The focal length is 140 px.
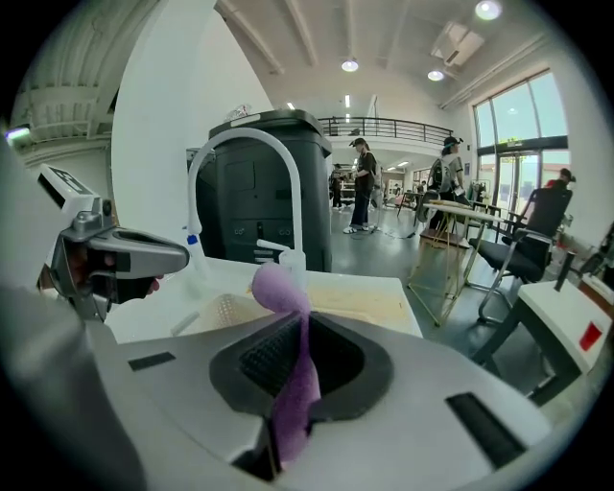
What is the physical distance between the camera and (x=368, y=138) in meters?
4.202

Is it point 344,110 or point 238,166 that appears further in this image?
point 344,110

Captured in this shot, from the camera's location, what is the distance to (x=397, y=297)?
0.925 ft

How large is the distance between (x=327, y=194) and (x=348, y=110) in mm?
5910

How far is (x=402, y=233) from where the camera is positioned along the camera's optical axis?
7.753ft

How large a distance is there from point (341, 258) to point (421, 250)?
0.925 meters

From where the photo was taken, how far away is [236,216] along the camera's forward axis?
24.52 inches

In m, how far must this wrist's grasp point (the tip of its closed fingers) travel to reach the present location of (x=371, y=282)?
0.285

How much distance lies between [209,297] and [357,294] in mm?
413

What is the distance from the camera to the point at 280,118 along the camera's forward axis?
1.358ft

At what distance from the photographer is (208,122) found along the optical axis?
115.8 centimetres

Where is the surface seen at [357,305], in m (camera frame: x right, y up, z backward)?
(0.101, -0.129, -0.276)

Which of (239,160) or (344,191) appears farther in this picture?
(344,191)

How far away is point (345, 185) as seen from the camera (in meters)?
4.211

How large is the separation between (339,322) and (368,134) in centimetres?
607.2

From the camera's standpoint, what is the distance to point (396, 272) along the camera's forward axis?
1.389 meters

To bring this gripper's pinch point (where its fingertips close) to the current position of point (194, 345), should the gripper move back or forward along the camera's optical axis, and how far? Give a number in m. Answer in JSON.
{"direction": "back", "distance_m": 0.062}

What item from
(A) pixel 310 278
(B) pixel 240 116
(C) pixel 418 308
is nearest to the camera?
(A) pixel 310 278

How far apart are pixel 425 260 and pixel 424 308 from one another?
0.410m

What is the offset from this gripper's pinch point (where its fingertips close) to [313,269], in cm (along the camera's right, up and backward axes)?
(3.0, -7.7, -57.6)

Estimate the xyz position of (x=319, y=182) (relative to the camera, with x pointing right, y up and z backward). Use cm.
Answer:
(4.8, 25.1, -57.7)

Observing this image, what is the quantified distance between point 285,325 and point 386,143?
5976 millimetres

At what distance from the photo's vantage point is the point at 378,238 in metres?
2.240

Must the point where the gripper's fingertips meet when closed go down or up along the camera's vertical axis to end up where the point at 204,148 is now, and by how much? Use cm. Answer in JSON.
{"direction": "up", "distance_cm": 21.4}

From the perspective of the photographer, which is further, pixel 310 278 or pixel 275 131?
pixel 275 131

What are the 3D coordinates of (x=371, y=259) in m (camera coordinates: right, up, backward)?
(0.777, -0.206, -1.689)

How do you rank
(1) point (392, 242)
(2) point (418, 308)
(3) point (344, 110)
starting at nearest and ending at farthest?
1. (2) point (418, 308)
2. (1) point (392, 242)
3. (3) point (344, 110)
